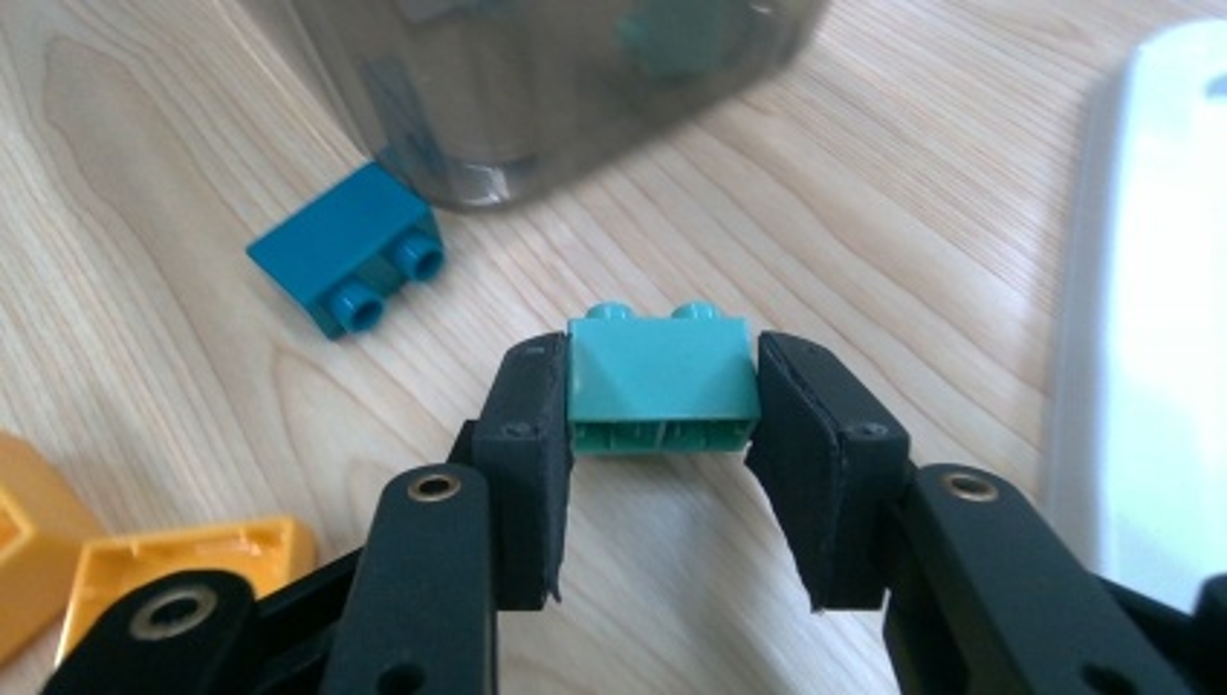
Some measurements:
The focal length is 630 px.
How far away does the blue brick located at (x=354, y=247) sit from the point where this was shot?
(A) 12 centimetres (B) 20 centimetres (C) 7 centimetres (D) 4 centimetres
A
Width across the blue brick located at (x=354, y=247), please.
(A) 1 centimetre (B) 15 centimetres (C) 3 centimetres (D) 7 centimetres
C
